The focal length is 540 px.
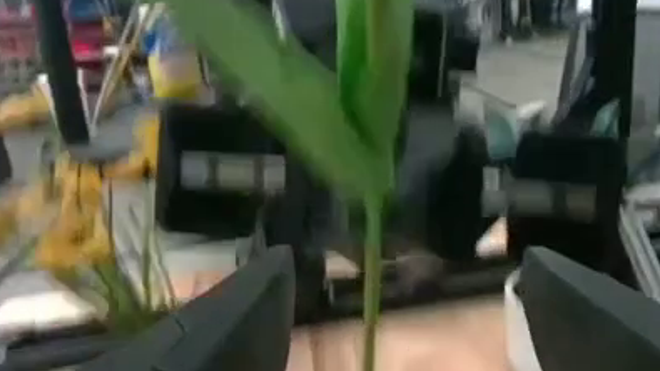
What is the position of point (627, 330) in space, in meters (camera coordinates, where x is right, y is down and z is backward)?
(0.039, 0.019, -0.069)

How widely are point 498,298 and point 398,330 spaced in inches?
5.43

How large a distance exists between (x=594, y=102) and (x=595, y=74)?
0.097ft

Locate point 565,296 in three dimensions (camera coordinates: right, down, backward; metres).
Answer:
(0.038, 0.018, -0.085)

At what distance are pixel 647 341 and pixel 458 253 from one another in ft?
0.584

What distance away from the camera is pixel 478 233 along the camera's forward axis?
0.793 ft

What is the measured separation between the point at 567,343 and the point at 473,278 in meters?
0.624

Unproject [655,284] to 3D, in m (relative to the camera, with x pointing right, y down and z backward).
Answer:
(0.353, 0.108, -0.565)

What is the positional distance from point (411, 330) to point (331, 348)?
0.097 meters

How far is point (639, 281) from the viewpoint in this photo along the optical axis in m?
0.576

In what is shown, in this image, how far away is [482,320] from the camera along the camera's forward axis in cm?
63.8

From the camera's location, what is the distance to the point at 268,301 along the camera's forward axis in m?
0.085

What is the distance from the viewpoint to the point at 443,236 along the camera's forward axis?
243 mm

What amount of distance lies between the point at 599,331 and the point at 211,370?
5.4 cm

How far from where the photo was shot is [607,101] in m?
0.539

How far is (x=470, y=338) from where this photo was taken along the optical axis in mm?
612

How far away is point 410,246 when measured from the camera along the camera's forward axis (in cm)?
24.2

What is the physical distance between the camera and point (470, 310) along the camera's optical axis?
2.158 ft
